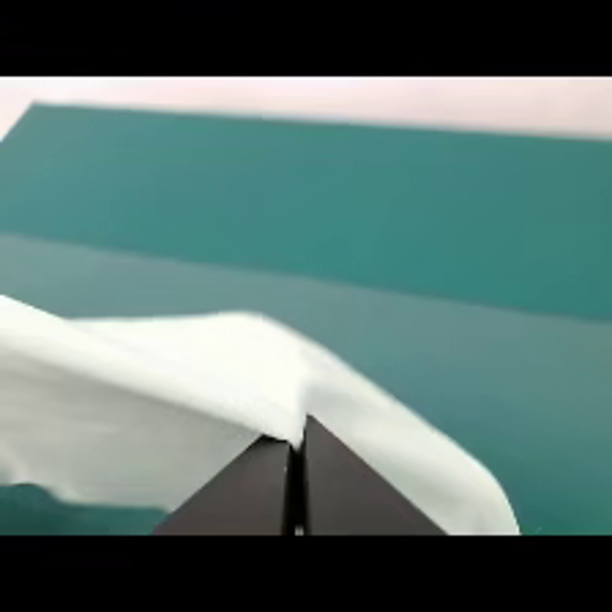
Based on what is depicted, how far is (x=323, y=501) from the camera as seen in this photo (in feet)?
0.387

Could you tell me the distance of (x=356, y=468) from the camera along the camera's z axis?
0.130m

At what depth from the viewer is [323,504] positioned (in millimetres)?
117

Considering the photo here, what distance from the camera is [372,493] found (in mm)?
118

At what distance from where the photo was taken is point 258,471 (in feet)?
0.423
